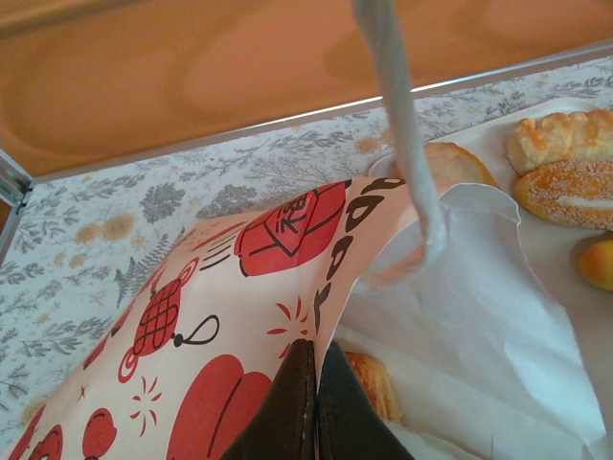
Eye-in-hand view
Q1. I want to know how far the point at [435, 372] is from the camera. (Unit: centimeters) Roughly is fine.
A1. 15 cm

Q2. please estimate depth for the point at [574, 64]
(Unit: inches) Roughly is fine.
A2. 19 in

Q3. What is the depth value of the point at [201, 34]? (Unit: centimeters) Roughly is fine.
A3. 44 cm

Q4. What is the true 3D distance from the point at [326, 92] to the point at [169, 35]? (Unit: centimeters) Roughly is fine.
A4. 21 cm

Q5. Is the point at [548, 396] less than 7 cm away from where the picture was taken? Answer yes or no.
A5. No

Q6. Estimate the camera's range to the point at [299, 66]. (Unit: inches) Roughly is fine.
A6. 19 in

